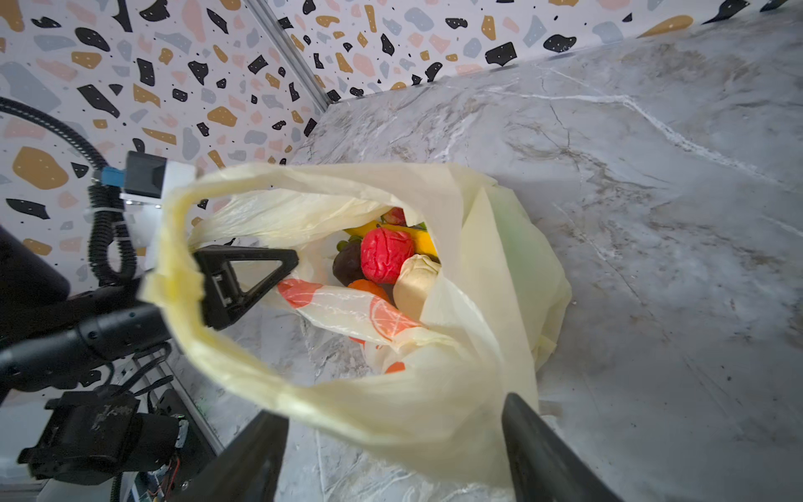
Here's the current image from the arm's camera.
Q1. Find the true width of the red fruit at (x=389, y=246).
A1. Close to 5.6 centimeters.

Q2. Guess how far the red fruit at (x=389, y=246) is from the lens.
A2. Depth: 33.4 centimeters.

